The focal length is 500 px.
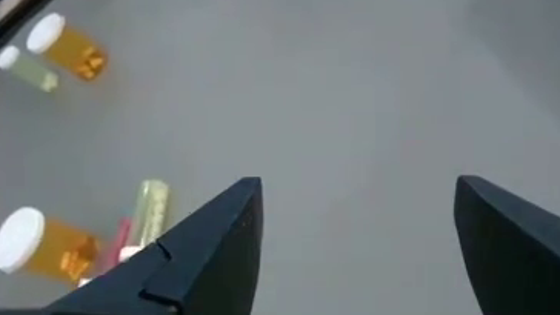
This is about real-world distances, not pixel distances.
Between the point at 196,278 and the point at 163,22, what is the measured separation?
1.674ft

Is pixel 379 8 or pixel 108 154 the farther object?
pixel 108 154

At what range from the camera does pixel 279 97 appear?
0.394 meters

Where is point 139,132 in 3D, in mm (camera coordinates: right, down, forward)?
(-129, -24, 475)

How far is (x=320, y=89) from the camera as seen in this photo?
0.373 meters

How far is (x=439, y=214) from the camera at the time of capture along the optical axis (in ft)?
0.930

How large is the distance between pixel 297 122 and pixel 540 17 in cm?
18.0

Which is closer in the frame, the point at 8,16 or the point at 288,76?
the point at 288,76

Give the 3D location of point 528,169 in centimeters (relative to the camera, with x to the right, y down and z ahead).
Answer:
(13.7, 0.7, 26.5)

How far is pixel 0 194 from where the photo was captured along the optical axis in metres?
0.566

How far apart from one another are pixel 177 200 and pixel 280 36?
161mm

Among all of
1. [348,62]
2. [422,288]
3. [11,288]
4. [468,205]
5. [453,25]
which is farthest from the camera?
[11,288]

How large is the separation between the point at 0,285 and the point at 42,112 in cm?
19.8

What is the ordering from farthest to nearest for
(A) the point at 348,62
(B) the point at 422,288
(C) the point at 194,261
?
(A) the point at 348,62 > (B) the point at 422,288 > (C) the point at 194,261

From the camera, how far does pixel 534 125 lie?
0.272 m

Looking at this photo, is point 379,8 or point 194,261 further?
point 379,8

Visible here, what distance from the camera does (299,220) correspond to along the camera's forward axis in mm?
336

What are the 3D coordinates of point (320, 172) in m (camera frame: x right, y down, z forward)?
(0.029, 0.010, 0.342)

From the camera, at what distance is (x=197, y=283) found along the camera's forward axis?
66mm

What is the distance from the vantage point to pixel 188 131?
0.437 metres

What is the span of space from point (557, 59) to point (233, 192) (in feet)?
0.850

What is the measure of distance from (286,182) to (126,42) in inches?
12.05

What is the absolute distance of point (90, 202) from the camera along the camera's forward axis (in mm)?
471
